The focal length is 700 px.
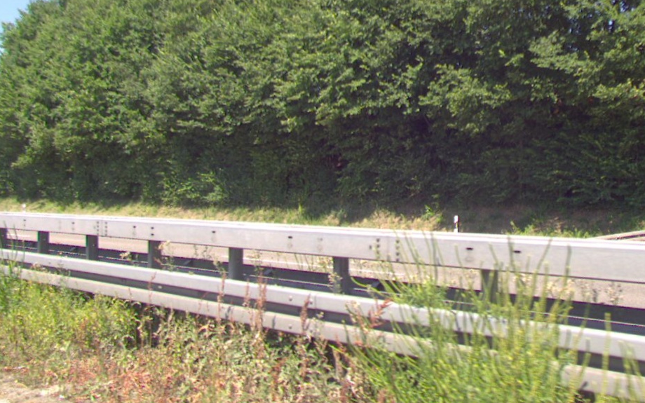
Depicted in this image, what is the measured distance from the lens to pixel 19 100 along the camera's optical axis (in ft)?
207

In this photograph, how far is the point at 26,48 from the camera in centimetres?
6157

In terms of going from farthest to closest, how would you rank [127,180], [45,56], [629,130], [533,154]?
[45,56], [127,180], [533,154], [629,130]

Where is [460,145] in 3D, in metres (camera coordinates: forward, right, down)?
(31.26, 6.29, -2.48)

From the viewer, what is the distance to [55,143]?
181 ft

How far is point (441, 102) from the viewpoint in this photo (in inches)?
1073

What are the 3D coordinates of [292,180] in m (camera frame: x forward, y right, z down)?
(39.88, -1.60, -1.15)

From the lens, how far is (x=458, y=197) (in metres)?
30.7

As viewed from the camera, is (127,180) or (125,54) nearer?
(125,54)

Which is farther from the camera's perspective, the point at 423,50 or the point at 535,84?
the point at 423,50

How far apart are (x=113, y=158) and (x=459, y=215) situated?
31.4 metres

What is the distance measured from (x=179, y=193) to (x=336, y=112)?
16.2 meters

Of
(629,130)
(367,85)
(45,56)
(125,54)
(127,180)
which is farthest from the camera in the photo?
(45,56)

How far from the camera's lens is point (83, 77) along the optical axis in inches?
2062

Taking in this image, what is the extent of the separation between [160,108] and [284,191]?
33.3ft

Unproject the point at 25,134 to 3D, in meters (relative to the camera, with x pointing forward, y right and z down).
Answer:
(59.76, -24.09, -5.35)

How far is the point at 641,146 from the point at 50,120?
46591 millimetres

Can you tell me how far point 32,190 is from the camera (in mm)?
64810

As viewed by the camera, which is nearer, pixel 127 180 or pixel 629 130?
pixel 629 130

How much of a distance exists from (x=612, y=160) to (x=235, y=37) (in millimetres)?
21473

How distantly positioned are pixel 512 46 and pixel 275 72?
49.2 ft

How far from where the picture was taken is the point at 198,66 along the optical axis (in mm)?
40577

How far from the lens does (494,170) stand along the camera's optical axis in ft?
102
